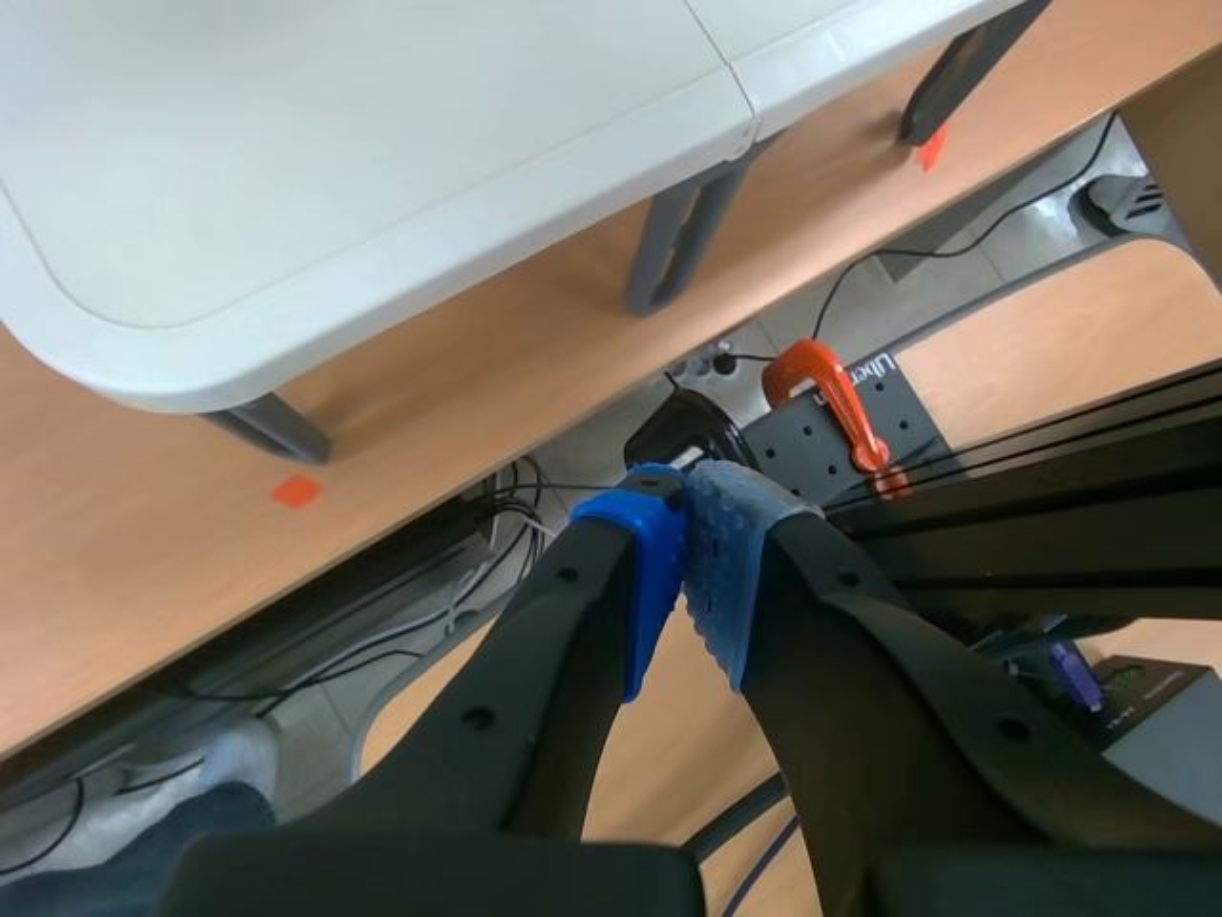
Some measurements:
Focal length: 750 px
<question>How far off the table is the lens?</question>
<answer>The camera is at 0.48 m.</answer>
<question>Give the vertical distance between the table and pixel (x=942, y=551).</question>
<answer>Its height is 0.16 m.</answer>
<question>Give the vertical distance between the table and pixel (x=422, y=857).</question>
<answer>Its height is 0.43 m.</answer>
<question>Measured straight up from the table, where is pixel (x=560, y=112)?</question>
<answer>It's 0.23 m up.</answer>
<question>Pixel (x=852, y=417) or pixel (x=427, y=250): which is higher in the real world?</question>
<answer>Pixel (x=427, y=250) is higher.</answer>
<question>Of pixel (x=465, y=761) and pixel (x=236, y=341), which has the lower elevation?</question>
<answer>Pixel (x=236, y=341) is lower.</answer>
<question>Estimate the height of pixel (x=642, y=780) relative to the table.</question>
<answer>Its height is 0.00 m.</answer>
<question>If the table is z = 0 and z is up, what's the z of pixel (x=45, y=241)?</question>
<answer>It's 0.23 m up.</answer>
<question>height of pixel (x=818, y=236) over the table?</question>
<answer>Its height is 0.00 m.</answer>
